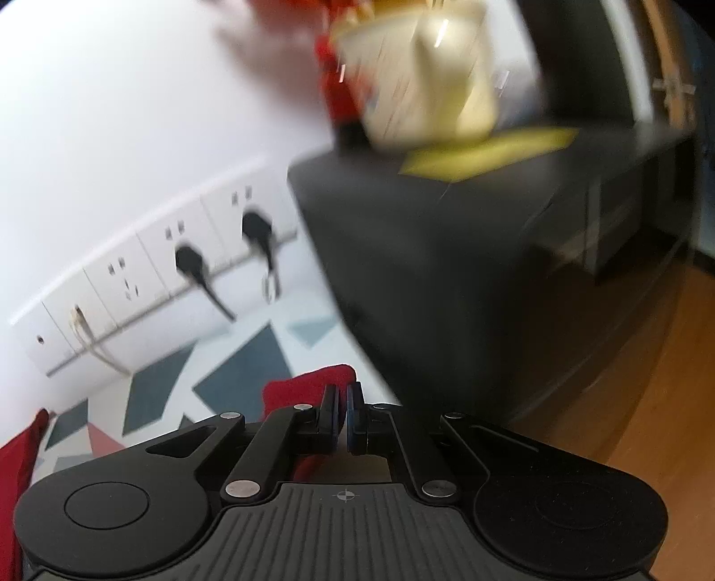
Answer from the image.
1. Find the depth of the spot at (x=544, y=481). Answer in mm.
It's 54 mm away.
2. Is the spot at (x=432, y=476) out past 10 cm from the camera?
Nope
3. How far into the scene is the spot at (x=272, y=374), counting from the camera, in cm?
About 28.7 cm.
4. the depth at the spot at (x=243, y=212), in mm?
342 mm.
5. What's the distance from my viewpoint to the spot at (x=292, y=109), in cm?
Somewhere near 30.8 cm.
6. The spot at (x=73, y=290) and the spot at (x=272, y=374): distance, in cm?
Roughly 27.6 cm.
